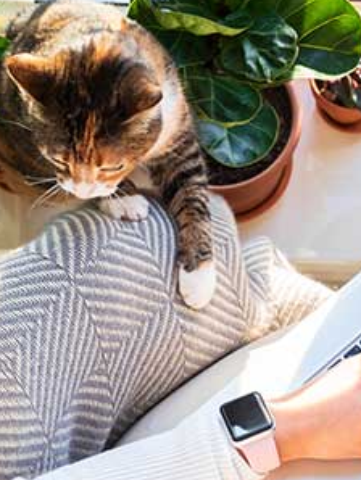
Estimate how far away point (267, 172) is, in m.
1.29
